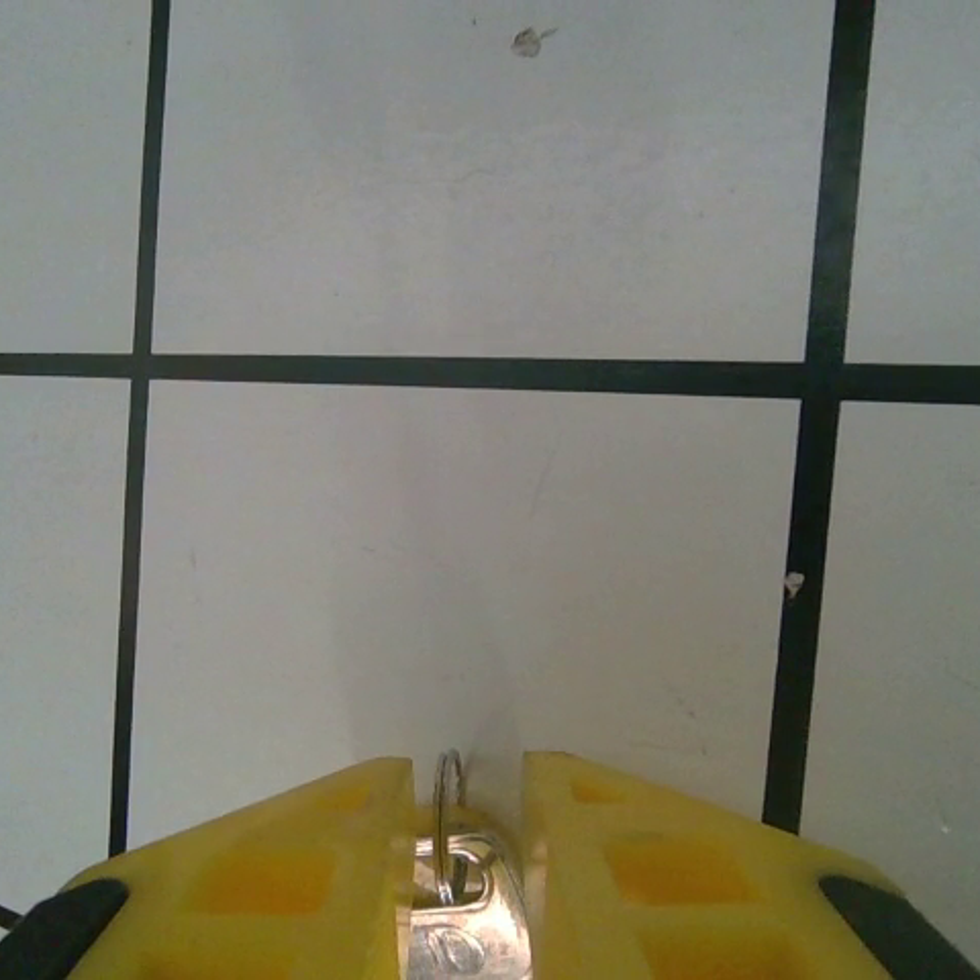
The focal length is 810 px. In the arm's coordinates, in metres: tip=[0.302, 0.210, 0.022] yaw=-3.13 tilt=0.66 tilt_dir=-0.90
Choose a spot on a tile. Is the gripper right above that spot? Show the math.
Tile: pixel (395, 184)
Spot straight below the gripper: (505, 769)
Gap right in the picture ~ -0.013 m
Gap up in the picture ~ 0.077 m
Picture right, in the arm's axes = (cos(yaw), sin(yaw)) = (cos(-3.13), sin(-3.13)) = (-1.000, -0.012)
Picture up, in the arm's axes = (-sin(yaw), cos(yaw)) = (0.012, -1.000)
Move = gap right * picture right + gap up * picture up = -0.013 * (-1.000, -0.012) + 0.077 * (0.012, -1.000) = (0.014, -0.077) m
New position = tip + move = (0.302, 0.210) + (0.014, -0.077) = (0.316, 0.133) m
Distance to move = sqrt(0.014**2 + (-0.077)**2) = 0.078 m
Lined up (within 0.02 m)? 0.078 >= 0.02, so no
